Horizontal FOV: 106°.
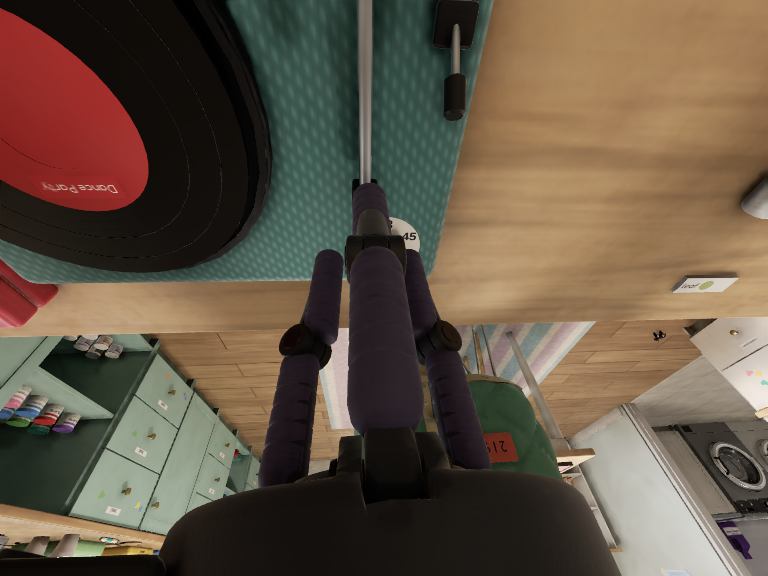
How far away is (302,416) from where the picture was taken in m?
0.090

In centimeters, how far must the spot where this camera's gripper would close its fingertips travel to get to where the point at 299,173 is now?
8.2

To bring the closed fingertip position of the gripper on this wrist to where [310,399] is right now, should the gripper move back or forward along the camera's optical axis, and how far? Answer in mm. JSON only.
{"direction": "back", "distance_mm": 35}

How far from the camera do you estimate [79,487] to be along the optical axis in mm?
1121

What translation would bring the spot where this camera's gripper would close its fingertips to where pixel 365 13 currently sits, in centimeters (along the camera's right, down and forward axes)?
(0.0, -8.3, -2.7)

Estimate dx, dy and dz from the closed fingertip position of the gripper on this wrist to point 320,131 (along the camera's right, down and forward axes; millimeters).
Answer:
(-28, -71, 28)

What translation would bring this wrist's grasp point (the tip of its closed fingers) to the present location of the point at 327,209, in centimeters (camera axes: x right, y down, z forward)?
(-3.1, -3.8, 6.1)

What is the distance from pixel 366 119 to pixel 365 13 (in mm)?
34

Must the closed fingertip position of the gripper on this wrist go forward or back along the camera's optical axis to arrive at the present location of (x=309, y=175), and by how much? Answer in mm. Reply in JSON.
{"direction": "forward", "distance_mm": 45}

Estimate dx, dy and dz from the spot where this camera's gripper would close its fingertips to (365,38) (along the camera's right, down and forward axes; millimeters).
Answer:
(-1, -78, -23)

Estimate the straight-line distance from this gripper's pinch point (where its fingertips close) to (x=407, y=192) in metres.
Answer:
0.077

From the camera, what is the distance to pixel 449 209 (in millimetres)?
270

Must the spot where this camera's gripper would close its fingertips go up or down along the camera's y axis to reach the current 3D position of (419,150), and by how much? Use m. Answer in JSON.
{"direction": "up", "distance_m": 0.066}

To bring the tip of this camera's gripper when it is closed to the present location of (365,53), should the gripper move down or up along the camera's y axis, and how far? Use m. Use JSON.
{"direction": "up", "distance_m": 0.075}

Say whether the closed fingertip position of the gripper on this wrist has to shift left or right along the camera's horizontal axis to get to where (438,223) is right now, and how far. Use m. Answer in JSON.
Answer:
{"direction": "right", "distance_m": 0.045}

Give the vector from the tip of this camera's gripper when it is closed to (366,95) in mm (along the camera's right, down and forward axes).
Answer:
(-1, -66, -10)

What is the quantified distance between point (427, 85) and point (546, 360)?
2298mm

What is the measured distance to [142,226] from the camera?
0.167m

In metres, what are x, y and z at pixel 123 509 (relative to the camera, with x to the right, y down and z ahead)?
(-1.170, 0.995, 1.305)
